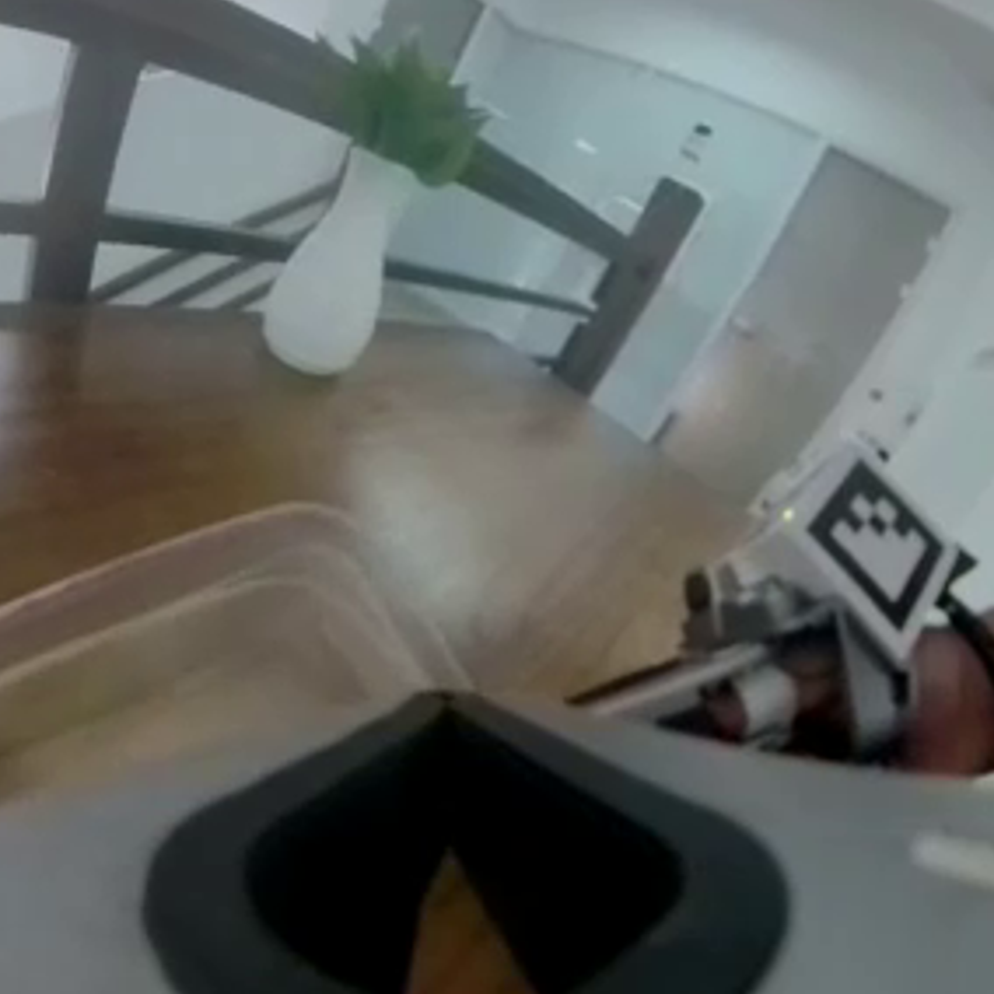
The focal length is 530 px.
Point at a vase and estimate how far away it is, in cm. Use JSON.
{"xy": [323, 306], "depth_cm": 45.6}
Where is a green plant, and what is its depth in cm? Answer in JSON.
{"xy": [404, 110], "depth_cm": 38.5}
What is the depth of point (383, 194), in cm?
43.5
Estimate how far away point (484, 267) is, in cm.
430.0
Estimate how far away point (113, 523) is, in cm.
24.8
